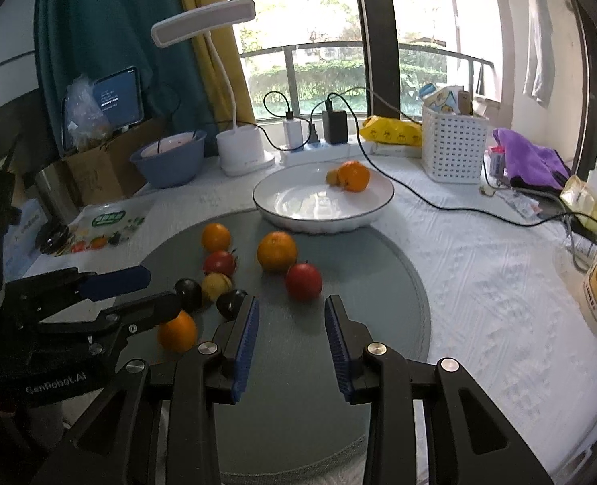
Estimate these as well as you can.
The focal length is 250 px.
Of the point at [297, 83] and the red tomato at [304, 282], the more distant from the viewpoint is the point at [297, 83].
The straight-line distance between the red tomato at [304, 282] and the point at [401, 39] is 2.136 m.
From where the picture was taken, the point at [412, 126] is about 0.405 m away.
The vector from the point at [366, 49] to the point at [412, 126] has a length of 0.239 m.
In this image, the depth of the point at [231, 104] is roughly 0.443 m.
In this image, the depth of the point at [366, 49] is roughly 0.437 m.
